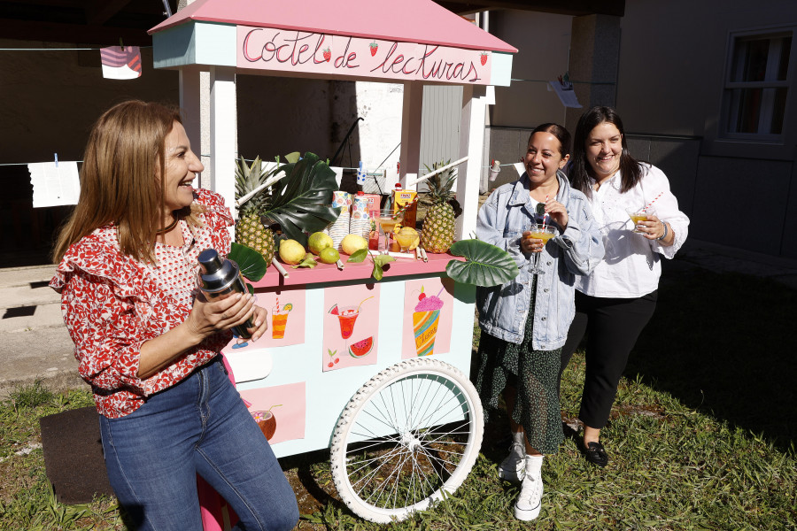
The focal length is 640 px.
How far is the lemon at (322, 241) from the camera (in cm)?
270.8
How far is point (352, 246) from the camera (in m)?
2.78
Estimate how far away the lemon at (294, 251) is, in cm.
254.7
